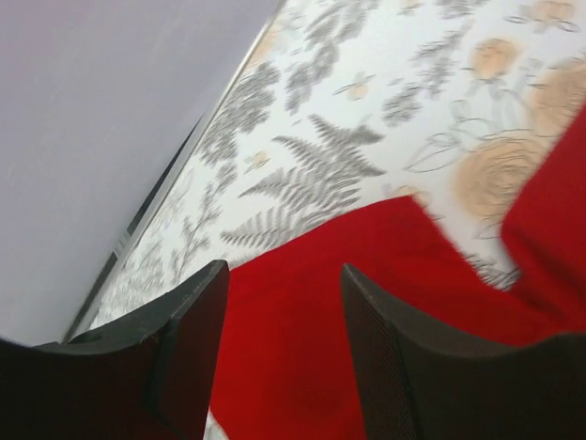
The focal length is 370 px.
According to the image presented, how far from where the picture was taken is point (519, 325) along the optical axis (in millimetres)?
140

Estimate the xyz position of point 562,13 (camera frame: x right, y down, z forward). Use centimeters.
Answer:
(11.2, -8.6, 15.6)

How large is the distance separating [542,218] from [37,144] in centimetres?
27.6

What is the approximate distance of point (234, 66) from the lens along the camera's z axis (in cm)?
26.9

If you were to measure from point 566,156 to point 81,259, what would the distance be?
1.108 ft

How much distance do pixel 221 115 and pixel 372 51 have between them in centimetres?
11.5

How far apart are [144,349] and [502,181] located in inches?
6.03

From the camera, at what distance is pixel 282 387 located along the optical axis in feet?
0.642

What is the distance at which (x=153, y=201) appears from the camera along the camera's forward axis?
0.991ft

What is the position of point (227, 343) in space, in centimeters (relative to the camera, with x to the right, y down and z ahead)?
(-4.0, 7.5, 22.2)

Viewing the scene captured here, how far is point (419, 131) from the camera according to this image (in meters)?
0.181

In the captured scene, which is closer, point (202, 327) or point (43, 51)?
point (202, 327)

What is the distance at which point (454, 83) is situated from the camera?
6.91 inches

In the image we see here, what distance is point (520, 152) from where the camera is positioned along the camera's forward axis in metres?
0.155

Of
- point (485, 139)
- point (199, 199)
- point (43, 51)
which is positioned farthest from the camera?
point (199, 199)

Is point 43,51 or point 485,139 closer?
point 485,139

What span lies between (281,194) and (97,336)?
0.158 metres

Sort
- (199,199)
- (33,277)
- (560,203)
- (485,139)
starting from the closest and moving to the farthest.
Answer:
(560,203), (485,139), (199,199), (33,277)

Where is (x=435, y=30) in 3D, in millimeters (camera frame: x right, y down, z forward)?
(71, -95, 186)

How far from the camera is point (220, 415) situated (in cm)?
21.7

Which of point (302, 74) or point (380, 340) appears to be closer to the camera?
point (380, 340)

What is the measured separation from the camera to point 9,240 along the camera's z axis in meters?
0.258

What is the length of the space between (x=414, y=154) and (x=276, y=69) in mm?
115
